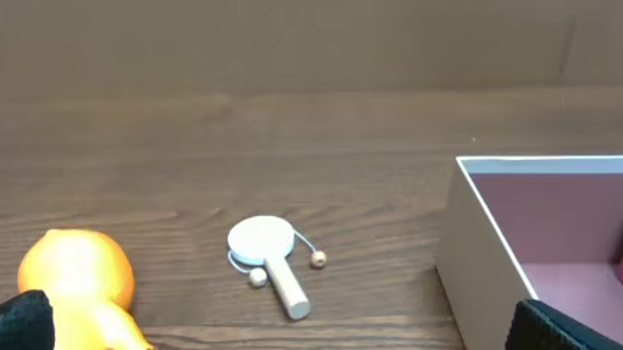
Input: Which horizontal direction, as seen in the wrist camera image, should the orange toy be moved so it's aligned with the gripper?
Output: right
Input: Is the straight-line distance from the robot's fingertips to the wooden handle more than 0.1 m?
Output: Yes.
